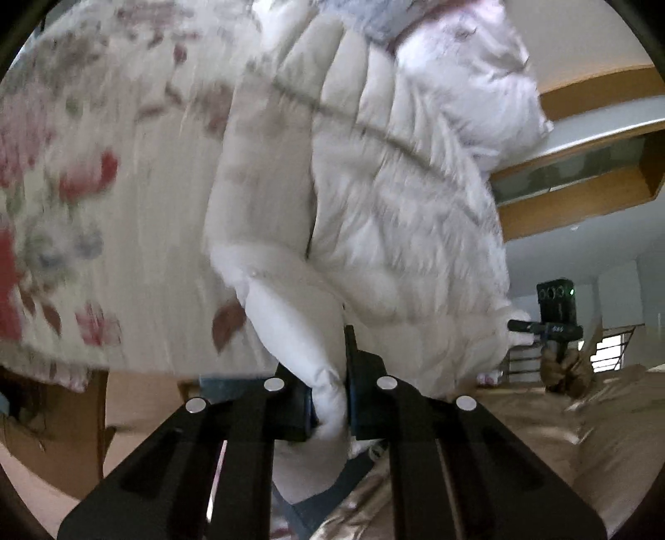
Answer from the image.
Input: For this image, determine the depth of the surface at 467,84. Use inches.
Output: The depth of the surface at 467,84 is 14.8 in.
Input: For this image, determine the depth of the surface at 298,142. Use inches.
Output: The depth of the surface at 298,142 is 7.4 in.
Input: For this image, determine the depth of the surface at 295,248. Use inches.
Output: The depth of the surface at 295,248 is 6.8 in.
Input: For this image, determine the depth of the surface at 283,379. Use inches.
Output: The depth of the surface at 283,379 is 3.2 in.
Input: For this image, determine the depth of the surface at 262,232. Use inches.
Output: The depth of the surface at 262,232 is 6.1 in.
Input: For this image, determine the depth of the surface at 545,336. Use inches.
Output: The depth of the surface at 545,336 is 10.3 in.
